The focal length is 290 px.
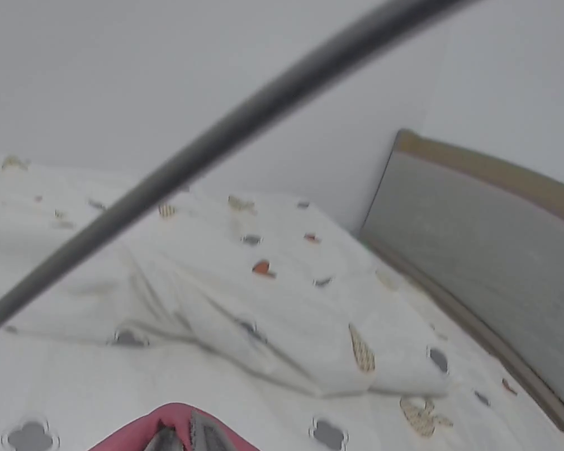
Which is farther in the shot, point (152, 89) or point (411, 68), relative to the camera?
point (411, 68)

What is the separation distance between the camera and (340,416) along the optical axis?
0.940 ft

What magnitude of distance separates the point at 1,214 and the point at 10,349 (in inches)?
7.52

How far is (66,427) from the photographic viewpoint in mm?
152

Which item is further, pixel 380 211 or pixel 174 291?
pixel 380 211

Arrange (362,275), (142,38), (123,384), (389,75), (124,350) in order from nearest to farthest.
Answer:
(123,384) → (124,350) → (362,275) → (142,38) → (389,75)

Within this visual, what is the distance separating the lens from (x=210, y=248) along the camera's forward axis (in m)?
0.435

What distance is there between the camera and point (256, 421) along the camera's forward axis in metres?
0.242

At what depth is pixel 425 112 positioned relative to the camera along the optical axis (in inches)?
43.26

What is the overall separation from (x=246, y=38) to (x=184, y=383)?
2.693 feet

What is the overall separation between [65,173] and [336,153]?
31.95 inches

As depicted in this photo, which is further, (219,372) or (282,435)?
(219,372)

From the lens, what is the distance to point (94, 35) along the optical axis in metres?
0.556

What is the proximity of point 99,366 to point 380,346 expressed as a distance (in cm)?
33.1

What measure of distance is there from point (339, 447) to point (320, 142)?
85.2cm

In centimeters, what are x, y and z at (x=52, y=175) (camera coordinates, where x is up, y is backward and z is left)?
(13.9, -53.6, 51.6)

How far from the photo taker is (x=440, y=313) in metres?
0.700

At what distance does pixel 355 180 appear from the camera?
41.90 inches

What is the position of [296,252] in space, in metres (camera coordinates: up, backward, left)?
(-0.052, -0.584, -0.029)

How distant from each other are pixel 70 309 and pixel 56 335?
0.110 ft

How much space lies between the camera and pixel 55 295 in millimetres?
245

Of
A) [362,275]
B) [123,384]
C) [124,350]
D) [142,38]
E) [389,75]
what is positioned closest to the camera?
[123,384]

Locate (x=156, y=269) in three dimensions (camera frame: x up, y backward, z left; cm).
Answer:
(-4.7, -29.4, 13.5)
